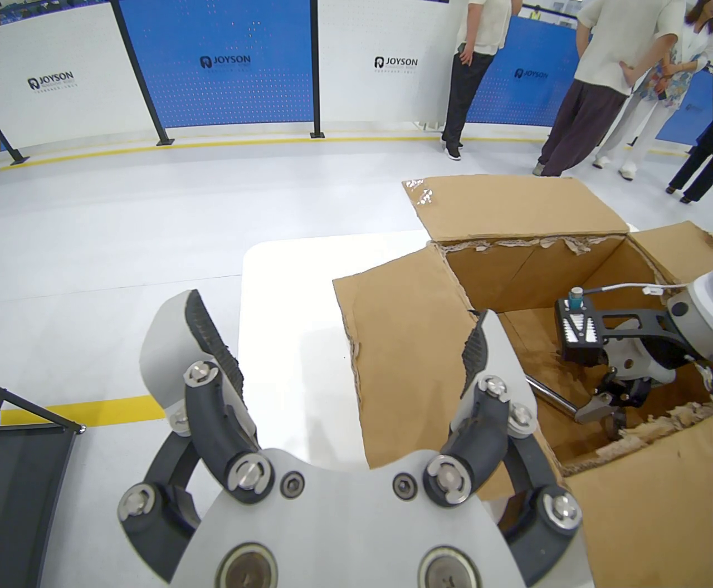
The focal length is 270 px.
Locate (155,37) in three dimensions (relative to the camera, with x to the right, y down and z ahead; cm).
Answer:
(-151.6, -207.8, 190.6)

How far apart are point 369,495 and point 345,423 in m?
0.287

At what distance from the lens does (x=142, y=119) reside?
2321 mm

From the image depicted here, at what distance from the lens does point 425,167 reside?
7.726ft

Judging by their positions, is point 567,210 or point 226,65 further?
point 226,65

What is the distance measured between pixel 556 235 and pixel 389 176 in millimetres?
2139

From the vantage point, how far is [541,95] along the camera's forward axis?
2676mm

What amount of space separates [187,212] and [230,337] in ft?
3.586

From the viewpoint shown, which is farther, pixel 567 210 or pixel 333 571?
pixel 567 210

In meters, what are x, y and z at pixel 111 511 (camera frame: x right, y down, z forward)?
(-0.741, 0.673, 0.758)

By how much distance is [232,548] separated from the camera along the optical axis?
0.047 meters

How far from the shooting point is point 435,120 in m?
2.830

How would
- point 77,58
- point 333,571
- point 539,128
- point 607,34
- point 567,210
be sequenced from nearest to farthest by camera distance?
1. point 333,571
2. point 567,210
3. point 607,34
4. point 77,58
5. point 539,128

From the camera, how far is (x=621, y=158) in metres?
2.843

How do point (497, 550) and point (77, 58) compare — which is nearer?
point (497, 550)

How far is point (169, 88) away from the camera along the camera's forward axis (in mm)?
2194

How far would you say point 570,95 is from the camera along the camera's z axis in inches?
71.56

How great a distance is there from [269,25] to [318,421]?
117.84 inches

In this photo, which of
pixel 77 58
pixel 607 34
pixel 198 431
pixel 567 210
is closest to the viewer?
pixel 198 431

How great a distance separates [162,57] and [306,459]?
3142 mm

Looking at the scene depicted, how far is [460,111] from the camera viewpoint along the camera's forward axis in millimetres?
2174

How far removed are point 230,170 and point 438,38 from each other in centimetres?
219.6

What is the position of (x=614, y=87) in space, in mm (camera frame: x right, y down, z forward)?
(1737, -1358, 1499)
